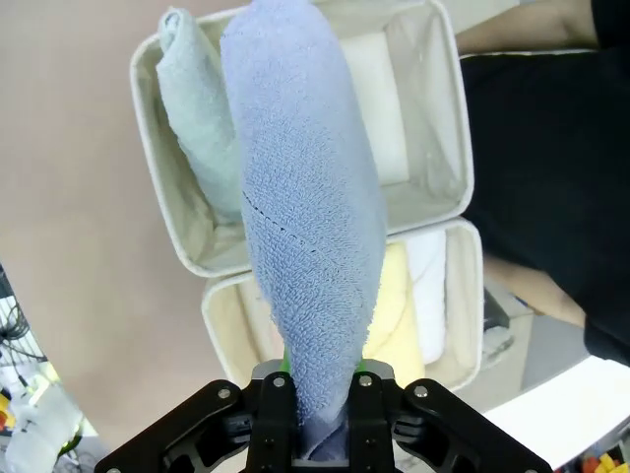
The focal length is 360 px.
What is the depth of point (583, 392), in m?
0.72
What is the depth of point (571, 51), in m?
0.34
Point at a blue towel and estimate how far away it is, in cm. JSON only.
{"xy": [313, 206], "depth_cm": 11.7}
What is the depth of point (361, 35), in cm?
37.7
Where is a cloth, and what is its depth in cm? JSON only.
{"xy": [549, 207], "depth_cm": 34.2}
